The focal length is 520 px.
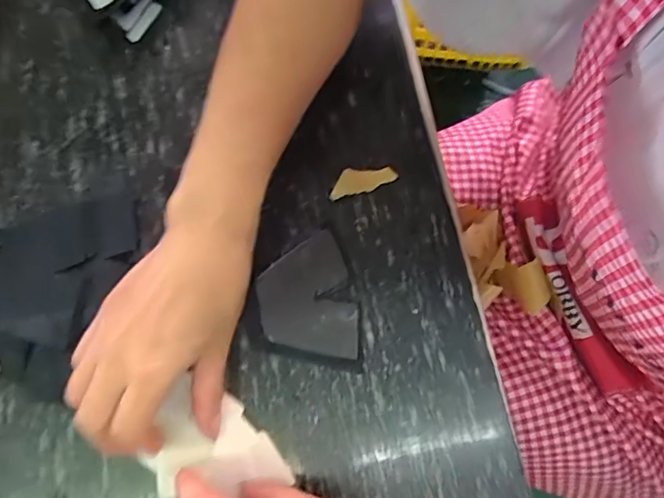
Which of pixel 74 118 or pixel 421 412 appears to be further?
pixel 74 118

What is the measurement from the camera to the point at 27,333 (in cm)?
32.8

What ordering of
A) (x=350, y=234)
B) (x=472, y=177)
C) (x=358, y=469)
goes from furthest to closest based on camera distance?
1. (x=472, y=177)
2. (x=350, y=234)
3. (x=358, y=469)

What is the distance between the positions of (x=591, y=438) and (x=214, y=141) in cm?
37.6

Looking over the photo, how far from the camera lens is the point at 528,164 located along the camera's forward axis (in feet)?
1.553

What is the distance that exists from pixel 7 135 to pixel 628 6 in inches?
15.83

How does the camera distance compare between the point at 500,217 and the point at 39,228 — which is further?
the point at 500,217

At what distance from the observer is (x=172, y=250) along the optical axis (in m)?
0.272

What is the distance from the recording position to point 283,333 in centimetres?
33.3

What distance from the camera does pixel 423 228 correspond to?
35.0 centimetres

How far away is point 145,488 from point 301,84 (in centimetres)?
25.9

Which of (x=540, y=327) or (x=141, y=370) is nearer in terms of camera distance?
(x=141, y=370)

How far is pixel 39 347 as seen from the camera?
32.7 cm

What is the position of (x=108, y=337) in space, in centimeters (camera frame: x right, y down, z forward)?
(-11.6, 4.6, 27.1)

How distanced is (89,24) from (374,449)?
35.3cm

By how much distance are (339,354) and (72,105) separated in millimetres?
266

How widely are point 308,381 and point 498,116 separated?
1.256 ft

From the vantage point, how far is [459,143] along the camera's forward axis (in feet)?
1.611

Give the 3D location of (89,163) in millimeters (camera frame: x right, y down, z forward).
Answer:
(-173, -61, 370)

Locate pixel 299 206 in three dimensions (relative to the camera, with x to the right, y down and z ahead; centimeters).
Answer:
(-2.3, -3.0, 36.0)

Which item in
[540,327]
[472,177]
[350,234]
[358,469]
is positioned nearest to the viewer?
[358,469]

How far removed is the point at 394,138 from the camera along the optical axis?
36.9 cm

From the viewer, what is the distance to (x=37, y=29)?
405 millimetres
